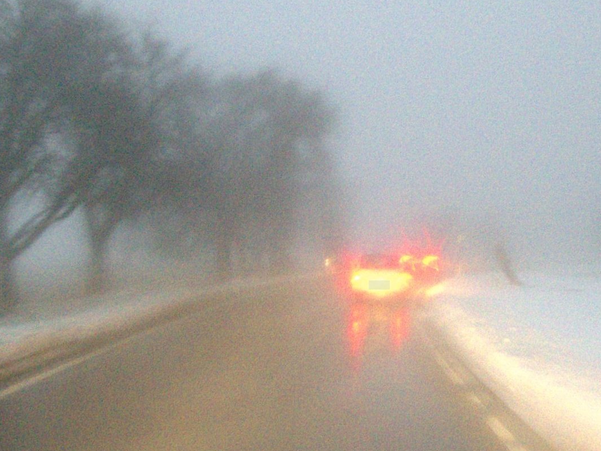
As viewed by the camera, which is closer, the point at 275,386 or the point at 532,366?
the point at 275,386

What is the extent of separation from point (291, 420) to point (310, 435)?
0.62m

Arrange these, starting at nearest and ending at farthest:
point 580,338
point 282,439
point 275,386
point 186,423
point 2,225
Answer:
point 282,439 → point 186,423 → point 275,386 → point 580,338 → point 2,225

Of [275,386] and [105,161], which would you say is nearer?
[275,386]

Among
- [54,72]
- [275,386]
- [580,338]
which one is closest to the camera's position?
[275,386]

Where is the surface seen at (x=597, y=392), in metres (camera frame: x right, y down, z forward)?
(2.94, 1.57, 8.93)

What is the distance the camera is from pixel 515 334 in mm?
15865

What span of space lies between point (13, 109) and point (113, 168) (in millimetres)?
3017

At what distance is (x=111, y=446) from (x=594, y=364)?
7.07 meters

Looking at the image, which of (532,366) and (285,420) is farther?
(532,366)

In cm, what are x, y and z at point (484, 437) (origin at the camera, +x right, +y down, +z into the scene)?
(150, 165, 738)

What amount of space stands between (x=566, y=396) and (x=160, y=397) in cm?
407

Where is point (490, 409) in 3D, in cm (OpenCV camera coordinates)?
(183, 168, 871)

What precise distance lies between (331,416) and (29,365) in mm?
5204

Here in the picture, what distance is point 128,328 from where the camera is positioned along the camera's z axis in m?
16.6

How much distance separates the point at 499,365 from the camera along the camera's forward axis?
12015mm

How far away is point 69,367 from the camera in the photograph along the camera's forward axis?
1123 centimetres

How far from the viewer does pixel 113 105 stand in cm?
2070

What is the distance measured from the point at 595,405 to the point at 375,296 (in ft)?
57.4

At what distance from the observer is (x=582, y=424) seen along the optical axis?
320 inches

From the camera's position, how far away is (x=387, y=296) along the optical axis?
85.2 ft

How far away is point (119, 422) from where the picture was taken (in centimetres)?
779

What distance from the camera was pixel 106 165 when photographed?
72.6 ft
